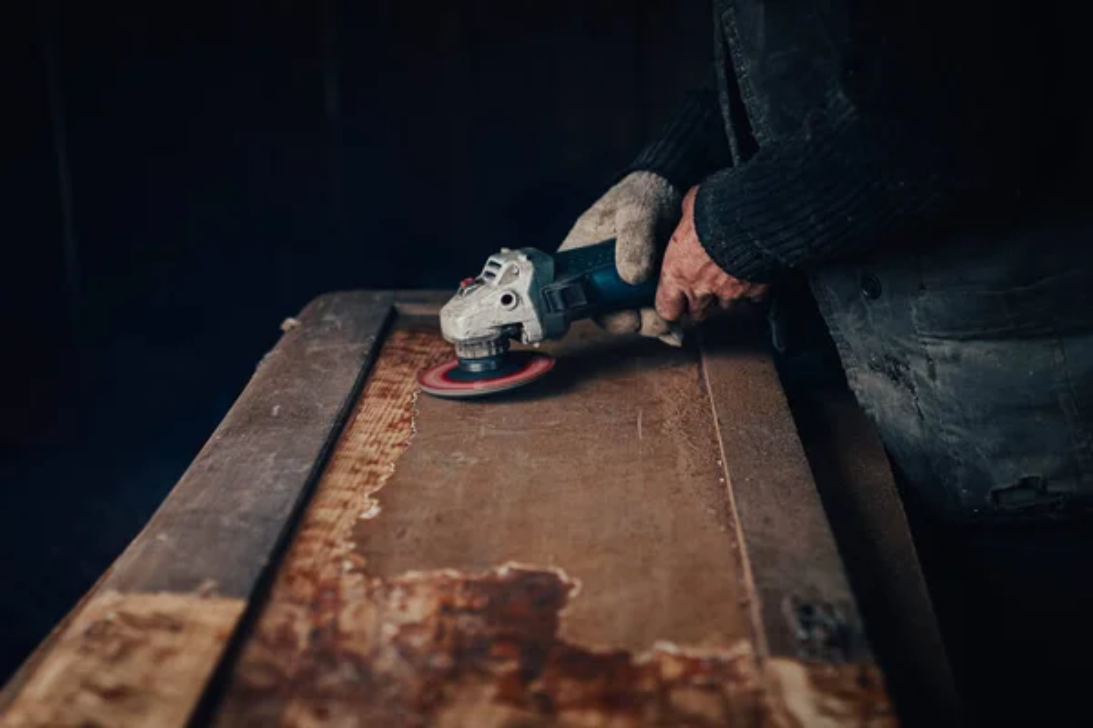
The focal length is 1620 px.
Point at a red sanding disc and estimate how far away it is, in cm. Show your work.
Location: (485, 384)
Edge pixels: (418, 383), (552, 366)
Size in pixels = √((552 - 418)² + (383 - 366)²) = 135 px
Actual size ≈ 12.2 cm
Depth = focal length × actual size / size in pixels = 1620 × 12.2 / 135 = 146.4 cm
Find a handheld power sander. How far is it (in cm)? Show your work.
Location: (525, 315)
Edge pixels: (418, 381), (614, 259)
Size in pixels = √((614 - 418)² + (381 - 259)²) = 231 px
Actual size ≈ 20.8 cm
Depth = focal length × actual size / size in pixels = 1620 × 20.8 / 231 = 145.9 cm
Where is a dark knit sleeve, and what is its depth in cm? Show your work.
Location: (826, 197)
Edge pixels: (698, 233), (964, 157)
Size in pixels = √((964 - 698)² + (233 - 157)²) = 277 px
Actual size ≈ 22.1 cm
Depth = focal length × actual size / size in pixels = 1620 × 22.1 / 277 = 129.2 cm
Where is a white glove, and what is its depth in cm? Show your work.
Location: (634, 244)
Edge pixels: (627, 175), (643, 335)
Size in pixels = √((643 - 627)² + (335 - 175)²) = 161 px
Actual size ≈ 14.7 cm
Depth = focal length × actual size / size in pixels = 1620 × 14.7 / 161 = 147.9 cm
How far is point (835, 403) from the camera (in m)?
1.498
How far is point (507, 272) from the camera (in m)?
1.439
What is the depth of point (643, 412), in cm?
141.5
